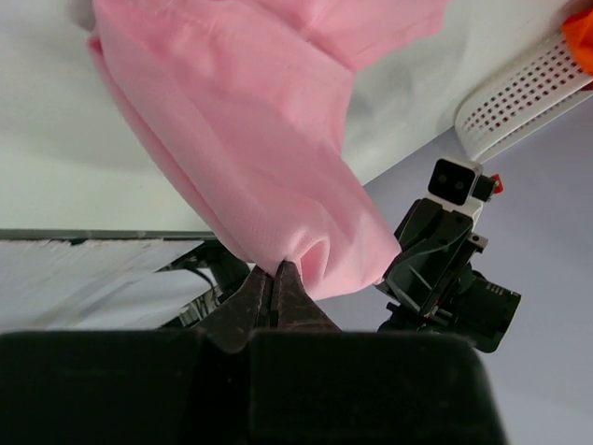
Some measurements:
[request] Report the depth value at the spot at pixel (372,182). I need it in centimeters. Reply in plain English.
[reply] The camera is separated from the spot at pixel (372,182) by 83.5 cm.
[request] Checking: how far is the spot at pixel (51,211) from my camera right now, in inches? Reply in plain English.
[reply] Looking through the camera, the spot at pixel (51,211) is about 10.8 in away.
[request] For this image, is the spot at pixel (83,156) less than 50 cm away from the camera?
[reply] Yes.
